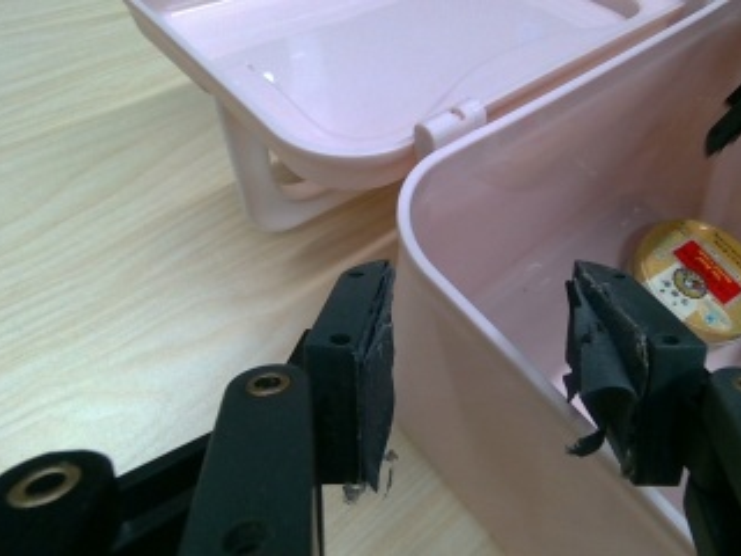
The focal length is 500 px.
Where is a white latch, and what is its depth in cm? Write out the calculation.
Pixel: (455, 121)
Opposite edges: (416, 143), (483, 106)
Span in pixels = sqrt((483 - 416)^2 + (143 - 106)^2) = 77 px
Physical span: about 2.1 cm
Depth = focal length * physical span / span in pixels = 500 * 2.1 / 77 = 13.6 cm
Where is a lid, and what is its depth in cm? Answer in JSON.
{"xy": [336, 72], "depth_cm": 19.5}
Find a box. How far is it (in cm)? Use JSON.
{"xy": [543, 193], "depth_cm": 20.5}
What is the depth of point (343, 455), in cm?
7.5
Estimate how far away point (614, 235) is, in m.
0.29
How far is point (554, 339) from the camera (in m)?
0.25
